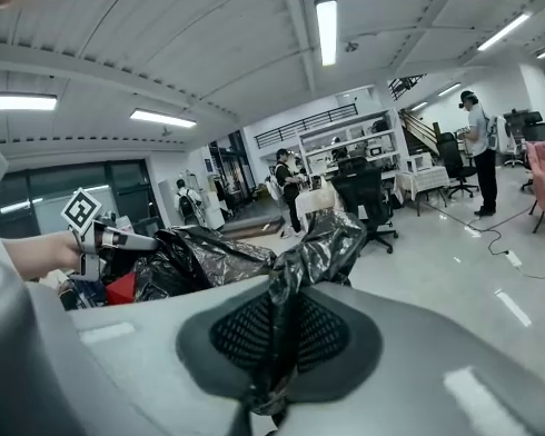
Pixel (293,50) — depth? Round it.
approx. 174 centimeters
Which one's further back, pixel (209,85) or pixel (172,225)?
pixel (172,225)
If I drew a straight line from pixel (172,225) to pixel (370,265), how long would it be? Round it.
approx. 414 centimeters
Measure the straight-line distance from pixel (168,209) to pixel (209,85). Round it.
approx. 292 centimeters
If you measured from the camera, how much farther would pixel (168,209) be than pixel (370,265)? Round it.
approx. 210 centimeters
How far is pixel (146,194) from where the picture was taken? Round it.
approx. 369 centimeters
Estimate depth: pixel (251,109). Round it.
approx. 358 centimeters
